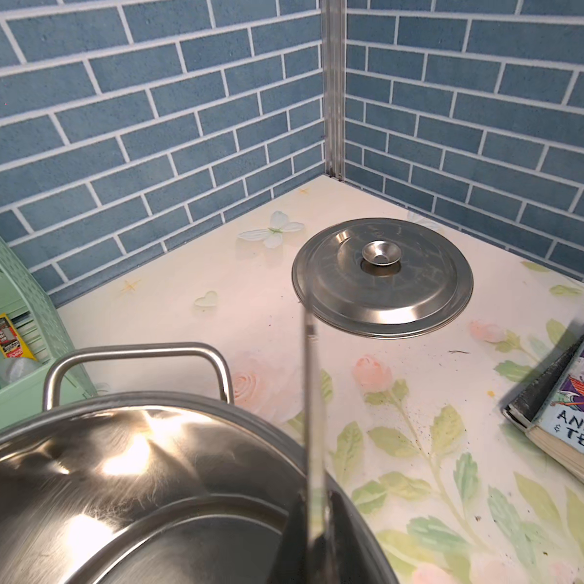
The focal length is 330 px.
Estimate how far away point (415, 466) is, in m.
0.30
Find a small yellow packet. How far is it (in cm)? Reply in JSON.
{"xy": [12, 345], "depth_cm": 41.3}
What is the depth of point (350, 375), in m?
0.37
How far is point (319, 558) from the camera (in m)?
0.07
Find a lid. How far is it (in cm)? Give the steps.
Pixel: (385, 276)
Edge pixels: (292, 277), (472, 277)
Span in pixels = 472 - 292 = 180 px
True span ≈ 25.6 cm
Depth = focal length · true span / span in pixels = 330 · 25.6 / 180 = 46.9 cm
